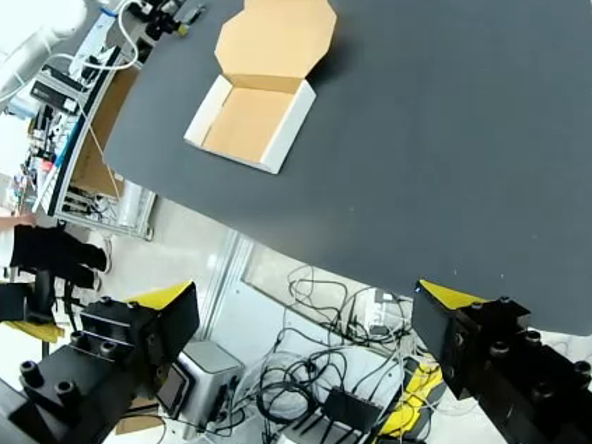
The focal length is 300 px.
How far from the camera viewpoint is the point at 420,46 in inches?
13.75

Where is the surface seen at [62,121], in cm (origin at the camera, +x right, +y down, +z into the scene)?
(-145.4, -55.6, 131.2)

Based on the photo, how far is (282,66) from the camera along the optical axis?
40.8cm

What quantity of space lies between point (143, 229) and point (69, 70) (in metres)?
1.73

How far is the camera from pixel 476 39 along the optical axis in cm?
30.7

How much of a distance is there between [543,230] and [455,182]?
124mm

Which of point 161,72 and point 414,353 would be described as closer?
point 161,72

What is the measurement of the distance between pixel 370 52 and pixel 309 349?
3.229 ft

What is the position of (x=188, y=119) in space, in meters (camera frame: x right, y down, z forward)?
(-0.230, -0.209, 0.565)

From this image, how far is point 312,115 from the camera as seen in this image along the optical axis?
415mm

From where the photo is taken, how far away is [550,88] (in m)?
0.25

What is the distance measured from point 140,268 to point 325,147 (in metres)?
1.78

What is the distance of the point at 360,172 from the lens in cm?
36.4

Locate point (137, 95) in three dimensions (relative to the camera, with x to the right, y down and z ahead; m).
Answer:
(-0.485, -0.363, 0.739)

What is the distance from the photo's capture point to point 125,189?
5.350 ft

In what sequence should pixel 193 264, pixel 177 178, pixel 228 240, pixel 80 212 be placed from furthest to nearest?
pixel 80 212, pixel 193 264, pixel 228 240, pixel 177 178

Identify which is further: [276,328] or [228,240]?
[228,240]

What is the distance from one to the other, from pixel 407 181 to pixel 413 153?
0.04m

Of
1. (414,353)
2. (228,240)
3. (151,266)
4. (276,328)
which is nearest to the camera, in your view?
(414,353)

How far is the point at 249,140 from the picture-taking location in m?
0.46

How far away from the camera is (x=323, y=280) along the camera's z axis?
3.728 feet

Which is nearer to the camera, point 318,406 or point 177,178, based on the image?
point 177,178

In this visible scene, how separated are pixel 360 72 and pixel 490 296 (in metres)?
0.35
